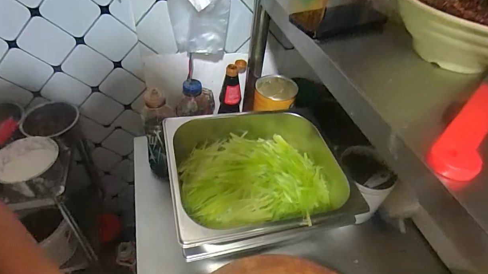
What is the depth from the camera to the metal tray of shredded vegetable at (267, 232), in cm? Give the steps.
Opposite edges: (176, 231), (366, 202)
Real size parallel to the image plane ≈ 37.4 cm
Apparent size = √((366 - 176)² + (231 - 202)²) = 192 px
Focal length ≈ 300 px
Distance = focal length × real size / apparent size = 300 × 37.4 / 192 = 58.4 cm
